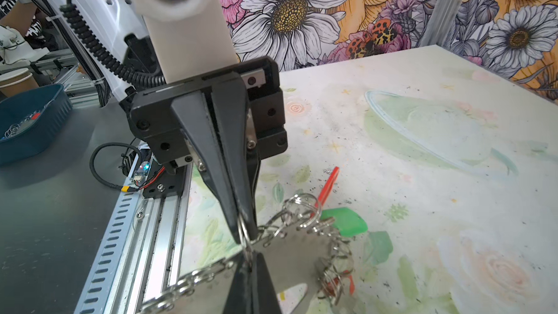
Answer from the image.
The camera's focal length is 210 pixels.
What forward distance along the gripper's pointing direction separates the fingertips from the red-tagged key @ (x=327, y=185)? Report lengths in cm. Tell me briefly. Answer: Roughly 21.6 centimeters ahead of the tips.
Is the red-tagged key @ (x=327, y=185) on the gripper's right or left side? Tell me briefly. Answer: Hmm, right.
